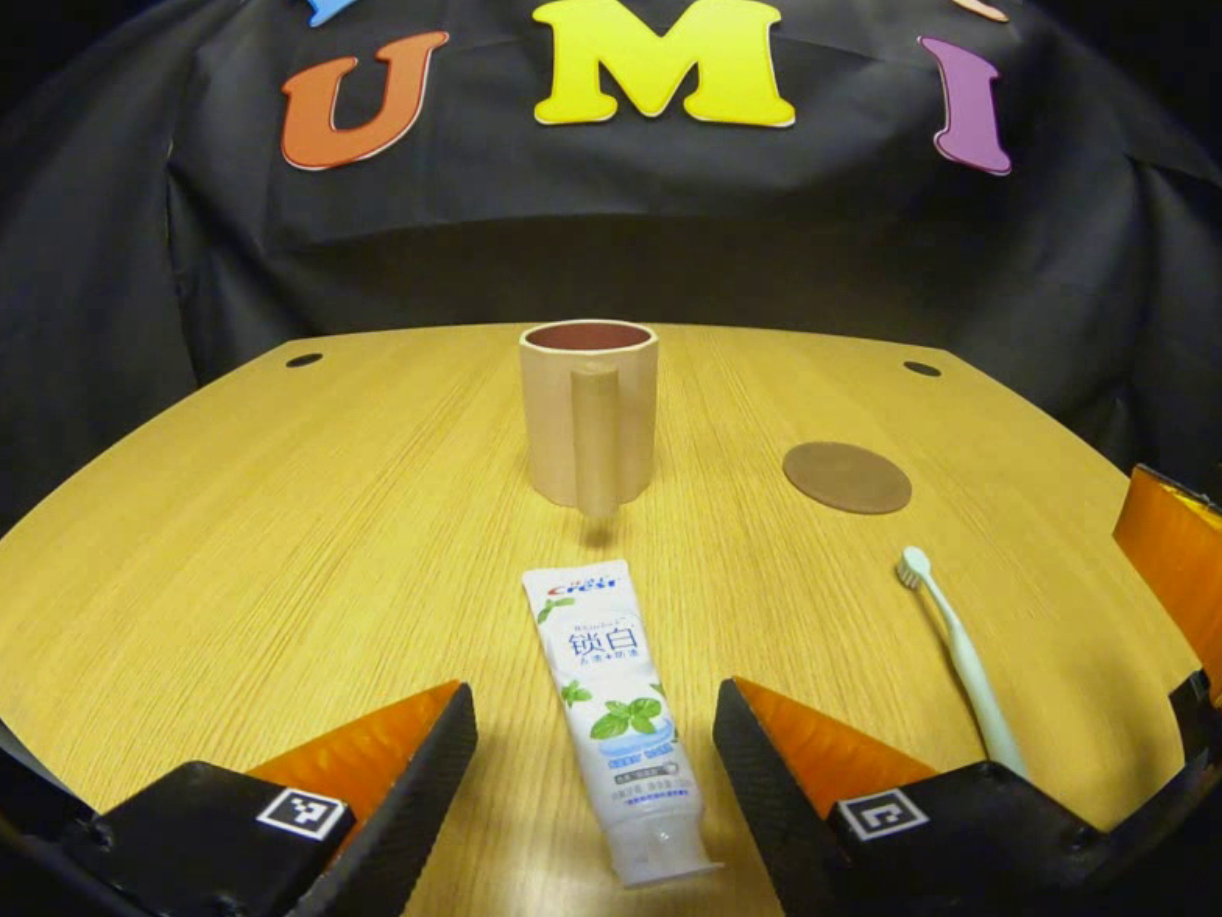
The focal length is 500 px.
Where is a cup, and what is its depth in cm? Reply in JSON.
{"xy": [586, 356], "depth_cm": 22.7}
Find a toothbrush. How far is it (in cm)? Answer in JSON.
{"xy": [912, 566], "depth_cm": 21.8}
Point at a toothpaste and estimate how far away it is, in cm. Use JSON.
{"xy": [635, 766], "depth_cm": 13.6}
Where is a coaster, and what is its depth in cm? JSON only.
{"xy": [850, 477], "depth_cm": 31.0}
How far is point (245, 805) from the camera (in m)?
0.060
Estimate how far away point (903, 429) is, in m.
0.379
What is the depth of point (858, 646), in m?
0.194
